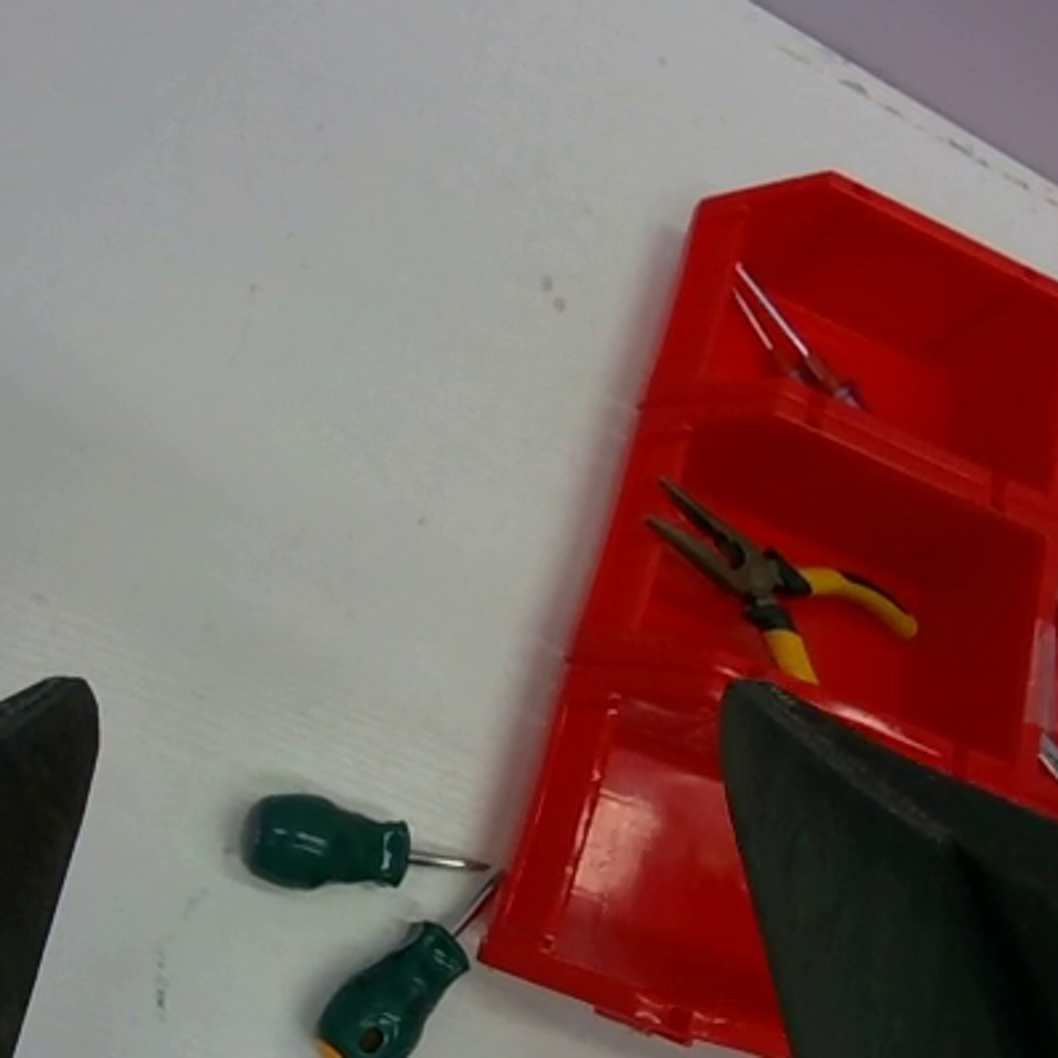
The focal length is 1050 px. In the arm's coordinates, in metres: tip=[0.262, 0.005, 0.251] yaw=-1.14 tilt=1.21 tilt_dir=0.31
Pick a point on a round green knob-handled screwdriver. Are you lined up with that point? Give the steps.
Round green knob-handled screwdriver: pixel (305, 840)
Spot straight below the gripper: (228, 831)
Gap right in the image ≈ 0.024 m
Gap up in the image ≈ -0.005 m
Image right, in the arm's axes = (cos(yaw), sin(yaw)) = (cos(-1.14), sin(-1.14)) = (0.418, -0.909)
Image up, in the arm's axes = (-sin(yaw), cos(yaw)) = (0.909, 0.418)
Move = gap right · image right + gap up · image up = 0.024 · (0.418, -0.909) + (-0.005) · (0.909, 0.418) = (0.005, -0.024) m
Target = tip + move = (0.262, 0.005) + (0.005, -0.024) = (0.267, -0.019) m
Distance to move = √(0.005² + (-0.024)²) = 0.025 m
Lined up (within 0.02 m)? 0.025 ≥ 0.02, so no
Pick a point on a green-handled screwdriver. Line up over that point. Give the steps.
Green-handled screwdriver: pixel (374, 1019)
Spot straight below the gripper: (228, 831)
Gap right in the image ≈ 0.050 m
Gap up in the image ≈ -0.065 m
Image right, in the arm's axes = (cos(yaw), sin(yaw)) = (cos(-1.14), sin(-1.14)) = (0.418, -0.909)
Image up, in the arm's axes = (-sin(yaw), cos(yaw)) = (0.909, 0.418)
Move = gap right · image right + gap up · image up = 0.050 · (0.418, -0.909) + (-0.065) · (0.909, 0.418) = (-0.038, -0.073) m
Target = tip + move = (0.262, 0.005) + (-0.038, -0.073) = (0.224, -0.068) m
Distance to move = √((-0.038)² + (-0.073)²) = 0.082 m
Lined up to begin with (within 0.02 m)? 0.082 ≥ 0.02, so no
